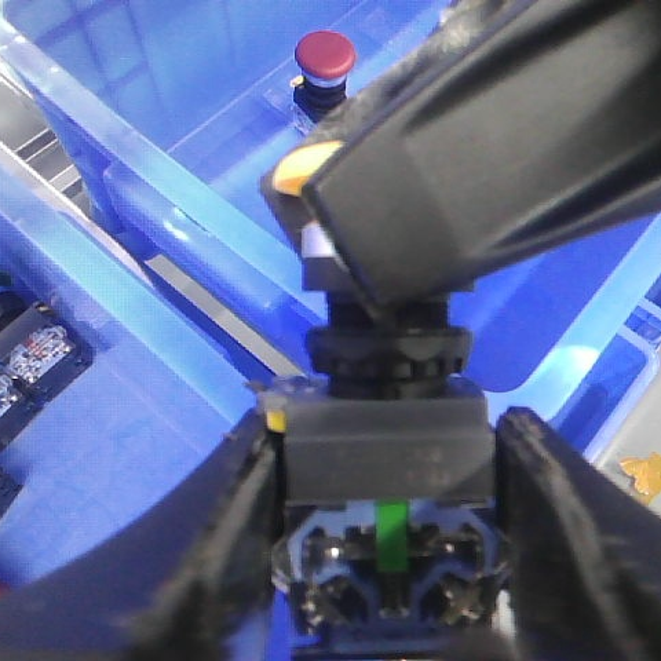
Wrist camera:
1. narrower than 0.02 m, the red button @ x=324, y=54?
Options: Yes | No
No
